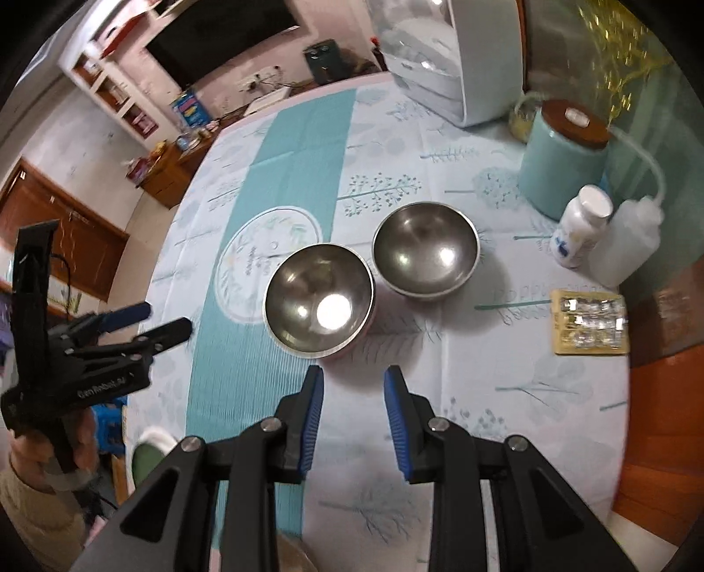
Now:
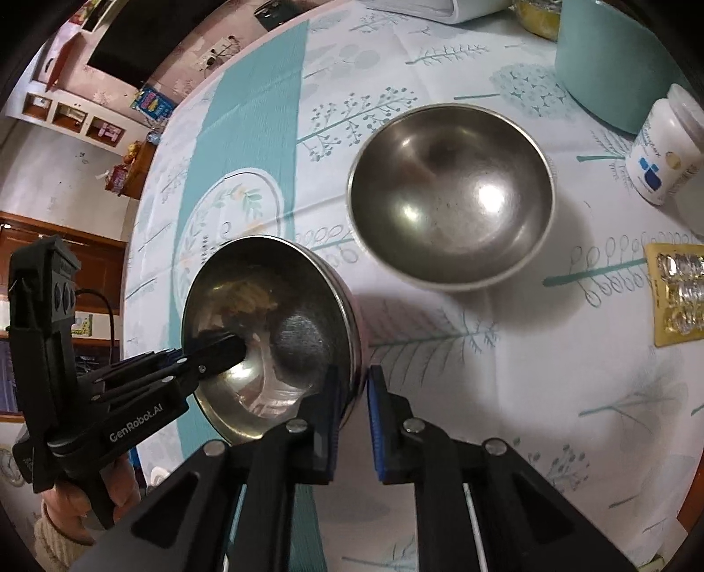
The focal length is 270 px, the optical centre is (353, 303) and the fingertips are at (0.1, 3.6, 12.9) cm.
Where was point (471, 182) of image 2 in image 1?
[438, 247]
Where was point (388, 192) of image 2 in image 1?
[394, 246]
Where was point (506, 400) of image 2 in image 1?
[446, 374]
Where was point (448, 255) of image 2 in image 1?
[420, 282]
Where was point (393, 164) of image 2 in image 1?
[398, 231]
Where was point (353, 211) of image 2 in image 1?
[374, 253]
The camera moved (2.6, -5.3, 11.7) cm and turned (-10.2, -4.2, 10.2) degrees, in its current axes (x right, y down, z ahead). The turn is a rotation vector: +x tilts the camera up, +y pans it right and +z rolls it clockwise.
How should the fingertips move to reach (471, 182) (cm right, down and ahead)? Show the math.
Match in image 1: (438, 247)
Lens distortion: too large to triangulate
Depth by eye ≈ 13.1 cm
Right of the camera ≈ 6.6 cm
Down from the camera ≈ -6.8 cm
Offset = (right, down, depth) − fingertips = (6.6, -6.8, 13.1) − (0.1, 3.6, 12.9) = (6.5, -10.4, 0.2) cm
Between the fingers? no
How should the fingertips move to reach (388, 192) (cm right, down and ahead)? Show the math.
Match in image 1: (394, 246)
Lens distortion: too large to triangulate
Depth by eye ≈ 14.3 cm
Right of the camera ≈ 2.0 cm
Down from the camera ≈ -6.3 cm
Offset = (right, down, depth) − fingertips = (2.0, -6.3, 14.3) − (0.1, 3.6, 12.9) = (1.9, -9.9, 1.4) cm
Between the fingers? no
